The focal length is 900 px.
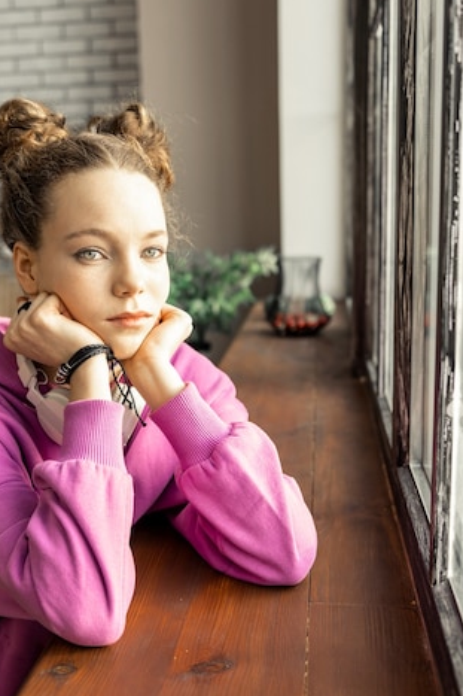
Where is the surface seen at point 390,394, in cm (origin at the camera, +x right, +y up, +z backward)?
(32, -9, -183)

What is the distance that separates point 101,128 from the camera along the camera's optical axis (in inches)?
51.6

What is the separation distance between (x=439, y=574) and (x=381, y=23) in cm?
132

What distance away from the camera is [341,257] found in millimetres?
3608

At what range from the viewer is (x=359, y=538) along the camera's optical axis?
4.10 feet

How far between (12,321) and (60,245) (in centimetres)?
13

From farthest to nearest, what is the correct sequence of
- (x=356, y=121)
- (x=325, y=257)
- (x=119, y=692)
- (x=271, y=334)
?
(x=325, y=257)
(x=271, y=334)
(x=356, y=121)
(x=119, y=692)

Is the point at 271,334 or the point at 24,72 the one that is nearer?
the point at 271,334

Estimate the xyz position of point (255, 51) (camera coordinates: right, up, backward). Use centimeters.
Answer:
(10, 131, -401)

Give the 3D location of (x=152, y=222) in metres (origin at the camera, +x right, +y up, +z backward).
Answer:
(-0.10, 0.16, -1.17)

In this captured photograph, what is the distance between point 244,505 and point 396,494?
34cm

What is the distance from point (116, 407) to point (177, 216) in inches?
19.8

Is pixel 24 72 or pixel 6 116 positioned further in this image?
pixel 24 72

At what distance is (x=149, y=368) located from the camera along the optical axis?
118cm

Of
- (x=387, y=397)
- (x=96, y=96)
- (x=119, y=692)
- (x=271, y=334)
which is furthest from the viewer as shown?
(x=96, y=96)

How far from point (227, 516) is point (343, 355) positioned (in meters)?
1.59

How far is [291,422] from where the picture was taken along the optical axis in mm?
1906

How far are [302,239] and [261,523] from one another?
259cm

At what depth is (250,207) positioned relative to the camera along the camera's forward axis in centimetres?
411

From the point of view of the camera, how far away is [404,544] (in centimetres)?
120

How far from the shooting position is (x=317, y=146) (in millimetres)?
3505

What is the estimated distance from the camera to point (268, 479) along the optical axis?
3.73ft

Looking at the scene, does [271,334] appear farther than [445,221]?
Yes
